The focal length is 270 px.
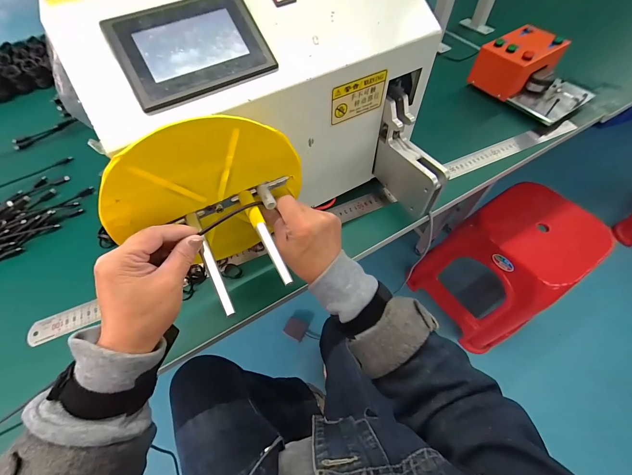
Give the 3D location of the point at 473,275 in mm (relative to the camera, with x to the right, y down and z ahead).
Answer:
(603, 147, 1037)

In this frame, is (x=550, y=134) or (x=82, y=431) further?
(x=550, y=134)

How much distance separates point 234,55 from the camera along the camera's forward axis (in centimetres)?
27.0

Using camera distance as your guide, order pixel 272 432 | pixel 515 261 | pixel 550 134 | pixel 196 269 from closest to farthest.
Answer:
pixel 196 269 → pixel 272 432 → pixel 550 134 → pixel 515 261

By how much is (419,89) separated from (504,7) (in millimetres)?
1310

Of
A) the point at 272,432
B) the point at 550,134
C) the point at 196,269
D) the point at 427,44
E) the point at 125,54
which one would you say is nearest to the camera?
the point at 125,54

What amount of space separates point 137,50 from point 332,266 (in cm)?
28.0

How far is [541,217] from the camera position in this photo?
2.443ft

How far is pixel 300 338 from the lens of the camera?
1.084 metres

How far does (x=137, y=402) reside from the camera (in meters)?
0.229

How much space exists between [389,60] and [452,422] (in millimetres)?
383

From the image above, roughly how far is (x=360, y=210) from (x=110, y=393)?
0.400 metres

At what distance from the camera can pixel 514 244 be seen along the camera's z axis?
76.3 cm

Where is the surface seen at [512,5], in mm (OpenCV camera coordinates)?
(837, -984, 1147)

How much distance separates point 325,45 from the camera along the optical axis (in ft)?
0.967

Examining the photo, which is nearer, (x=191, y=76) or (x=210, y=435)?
(x=191, y=76)

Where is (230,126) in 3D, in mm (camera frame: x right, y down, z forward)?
(-73, -94, 229)

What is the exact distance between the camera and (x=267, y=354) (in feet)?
3.501

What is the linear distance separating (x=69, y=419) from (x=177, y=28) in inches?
13.60

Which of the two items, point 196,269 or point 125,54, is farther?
point 196,269

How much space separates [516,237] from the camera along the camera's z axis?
762mm

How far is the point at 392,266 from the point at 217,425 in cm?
105.2

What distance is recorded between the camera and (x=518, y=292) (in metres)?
0.748
